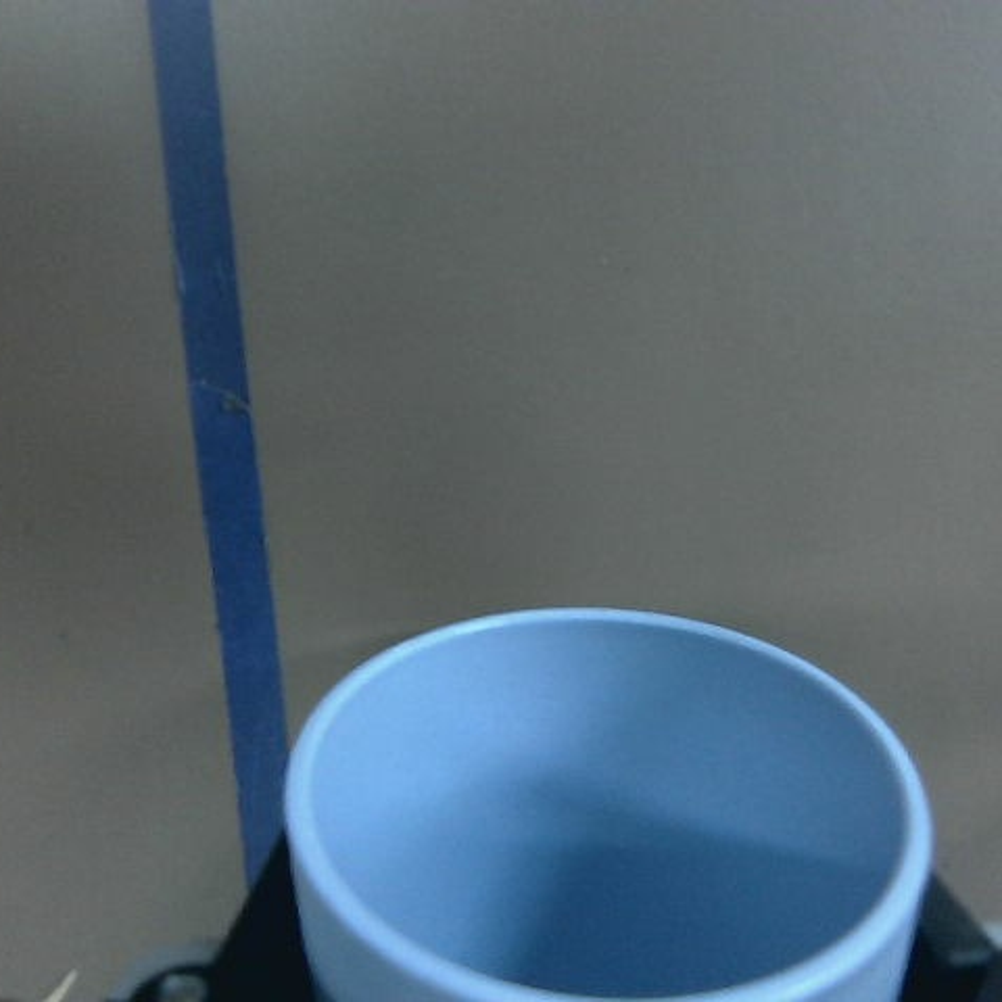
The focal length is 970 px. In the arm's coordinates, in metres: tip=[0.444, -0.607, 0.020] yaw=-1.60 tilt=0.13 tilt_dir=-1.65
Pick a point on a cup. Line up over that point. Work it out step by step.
Cup: pixel (552, 804)
Spot straight below the gripper: (579, 853)
Error right in the picture ≈ -0.005 m
Error up in the picture ≈ 0.012 m
Picture right, in the arm's axes = (cos(yaw), sin(yaw)) = (cos(-1.60), sin(-1.60)) = (-0.029, -1.000)
Picture up, in the arm's axes = (-sin(yaw), cos(yaw)) = (1.000, -0.029)
Move = error right · picture right + error up · picture up = -0.005 · (-0.029, -1.000) + 0.012 · (1.000, -0.029) = (0.012, 0.005) m
New position = tip + move = (0.444, -0.607) + (0.012, 0.005) = (0.456, -0.602) m
Distance to move = √(0.012² + 0.005²) = 0.013 m
Lined up already (within 0.02 m)? 0.013 < 0.02, so yes
